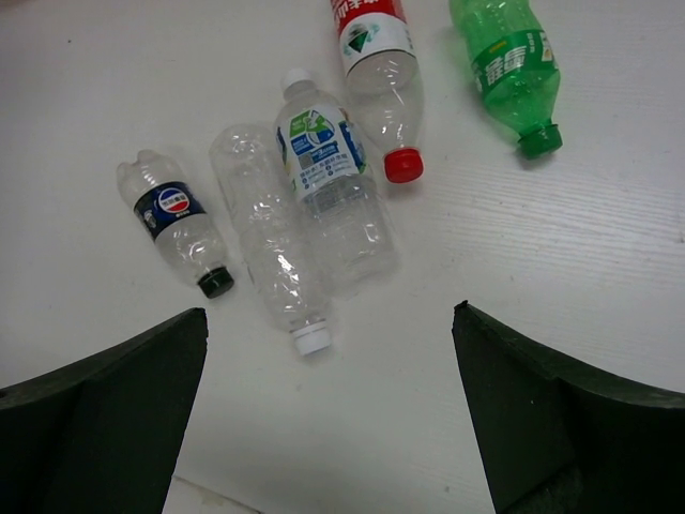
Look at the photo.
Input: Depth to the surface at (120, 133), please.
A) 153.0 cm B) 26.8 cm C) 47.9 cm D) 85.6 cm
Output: C)
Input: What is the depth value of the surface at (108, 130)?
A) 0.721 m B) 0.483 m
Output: B)
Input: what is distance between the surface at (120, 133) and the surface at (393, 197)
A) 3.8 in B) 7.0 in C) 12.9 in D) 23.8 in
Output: C)
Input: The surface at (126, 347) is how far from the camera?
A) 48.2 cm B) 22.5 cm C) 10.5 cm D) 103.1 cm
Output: C)
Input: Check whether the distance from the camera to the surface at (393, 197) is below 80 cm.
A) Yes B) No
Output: A)
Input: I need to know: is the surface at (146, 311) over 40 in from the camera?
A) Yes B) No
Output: B)
